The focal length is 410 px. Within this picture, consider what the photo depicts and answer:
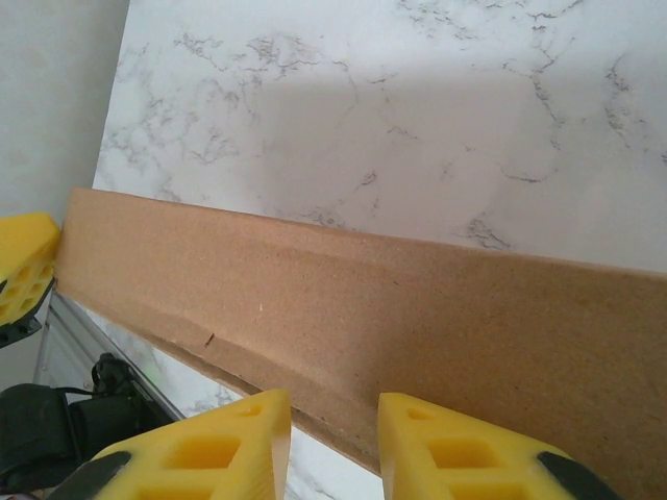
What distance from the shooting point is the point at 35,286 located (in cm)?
22.6

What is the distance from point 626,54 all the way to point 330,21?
211 mm

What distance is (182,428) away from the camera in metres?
0.071

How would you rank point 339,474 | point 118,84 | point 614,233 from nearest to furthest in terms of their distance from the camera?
point 614,233
point 339,474
point 118,84

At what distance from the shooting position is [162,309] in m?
0.157

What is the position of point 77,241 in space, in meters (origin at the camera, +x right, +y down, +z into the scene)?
(-0.132, -0.006, 0.210)

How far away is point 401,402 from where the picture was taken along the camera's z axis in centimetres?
8.2

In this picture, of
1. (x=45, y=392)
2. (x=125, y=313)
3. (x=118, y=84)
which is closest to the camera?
(x=125, y=313)

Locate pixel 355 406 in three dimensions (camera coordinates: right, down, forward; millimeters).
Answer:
(6, 38, 101)

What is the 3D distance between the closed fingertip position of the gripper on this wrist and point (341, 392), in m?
0.011

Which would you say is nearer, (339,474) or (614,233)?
(614,233)

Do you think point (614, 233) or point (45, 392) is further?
point (45, 392)

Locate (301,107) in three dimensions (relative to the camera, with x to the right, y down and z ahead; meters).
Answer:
(-0.026, -0.121, 0.341)

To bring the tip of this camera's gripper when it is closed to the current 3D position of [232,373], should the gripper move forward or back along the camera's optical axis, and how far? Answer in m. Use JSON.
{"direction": "forward", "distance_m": 0.037}

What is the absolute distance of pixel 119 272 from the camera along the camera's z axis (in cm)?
18.1

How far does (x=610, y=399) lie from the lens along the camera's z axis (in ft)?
0.230

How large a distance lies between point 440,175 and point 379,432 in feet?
0.656

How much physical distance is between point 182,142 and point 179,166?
0.026 m

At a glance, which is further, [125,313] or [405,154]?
[405,154]

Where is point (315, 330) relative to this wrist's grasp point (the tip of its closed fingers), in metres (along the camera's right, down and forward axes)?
(-0.005, -0.015, 0.018)

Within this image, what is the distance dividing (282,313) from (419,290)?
0.143ft

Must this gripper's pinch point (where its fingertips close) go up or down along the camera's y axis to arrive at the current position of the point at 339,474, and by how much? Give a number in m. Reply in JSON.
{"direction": "down", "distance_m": 0.124}

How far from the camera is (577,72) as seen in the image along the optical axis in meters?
0.218

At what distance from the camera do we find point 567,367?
0.244 feet

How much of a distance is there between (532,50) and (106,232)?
9.79 inches

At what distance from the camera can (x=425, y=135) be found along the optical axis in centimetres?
27.0

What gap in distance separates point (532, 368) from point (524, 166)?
18.3 centimetres
